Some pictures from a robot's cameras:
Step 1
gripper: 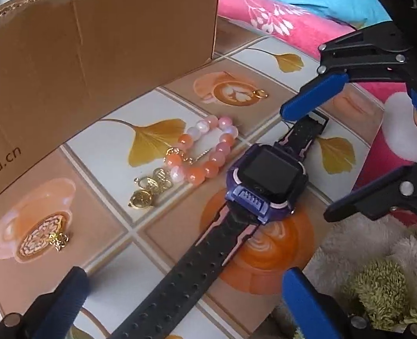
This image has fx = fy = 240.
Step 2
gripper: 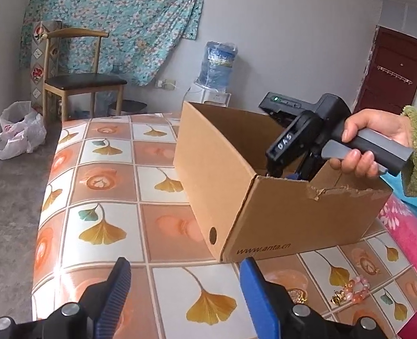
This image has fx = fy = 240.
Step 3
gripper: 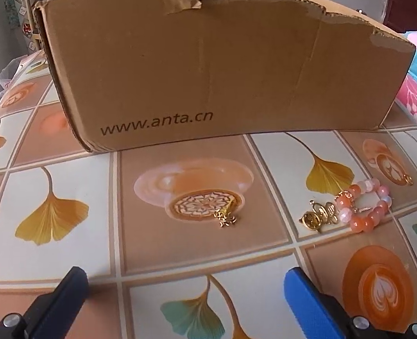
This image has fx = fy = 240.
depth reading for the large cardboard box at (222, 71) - 14.0 cm
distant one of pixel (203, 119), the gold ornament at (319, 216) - pixel (203, 119)
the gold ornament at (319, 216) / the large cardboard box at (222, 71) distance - 10.7 cm
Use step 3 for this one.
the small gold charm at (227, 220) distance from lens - 13.2 cm
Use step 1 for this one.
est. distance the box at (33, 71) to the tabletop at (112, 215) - 10.1 cm
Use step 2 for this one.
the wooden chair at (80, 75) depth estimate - 125.9 cm
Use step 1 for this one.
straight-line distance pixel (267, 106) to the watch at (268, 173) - 8.9 cm
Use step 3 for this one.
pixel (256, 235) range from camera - 12.7 cm
